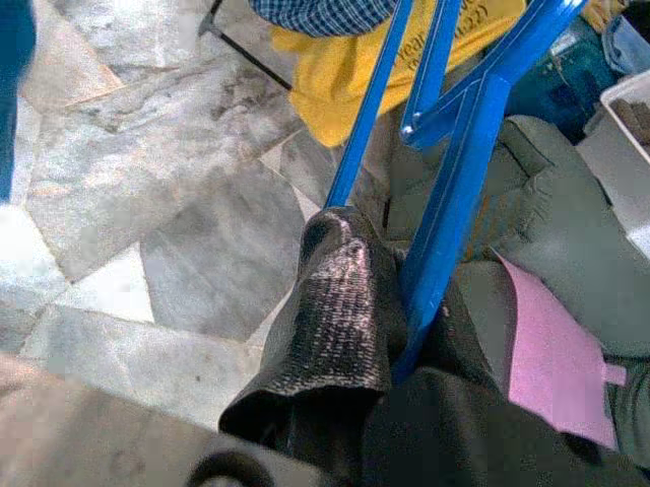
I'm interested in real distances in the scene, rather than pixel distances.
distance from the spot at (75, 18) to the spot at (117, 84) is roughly 0.15 meters
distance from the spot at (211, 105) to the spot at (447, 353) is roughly 0.95 meters
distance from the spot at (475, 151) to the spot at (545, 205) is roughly 0.79 meters
